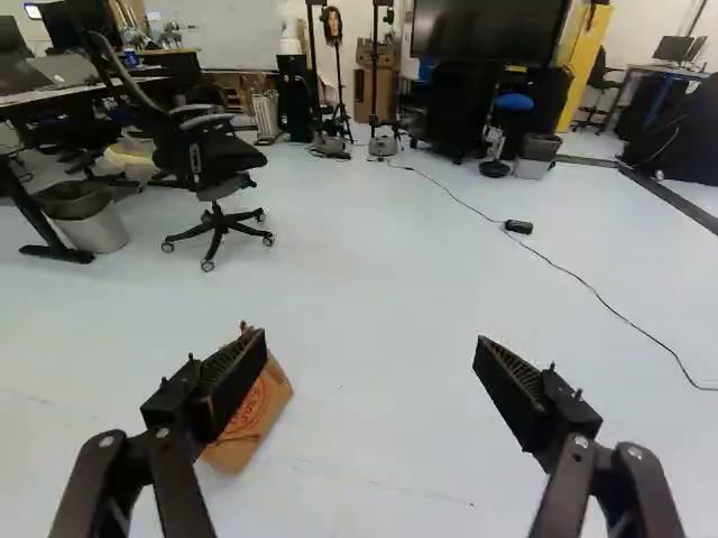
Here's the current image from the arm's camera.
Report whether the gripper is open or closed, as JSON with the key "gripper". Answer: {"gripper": "open"}
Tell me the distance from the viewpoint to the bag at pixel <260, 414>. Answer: ~2.9 ft
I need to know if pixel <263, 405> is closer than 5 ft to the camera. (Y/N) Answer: Y
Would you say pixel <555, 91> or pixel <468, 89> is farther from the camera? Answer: Pixel <468, 89>
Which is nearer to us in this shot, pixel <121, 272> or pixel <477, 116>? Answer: Pixel <121, 272>
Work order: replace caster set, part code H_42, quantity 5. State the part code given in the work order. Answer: The part code is H_42.
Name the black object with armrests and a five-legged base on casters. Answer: An office chair
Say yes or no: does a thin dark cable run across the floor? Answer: Yes, a thin dark cable runs across the floor.
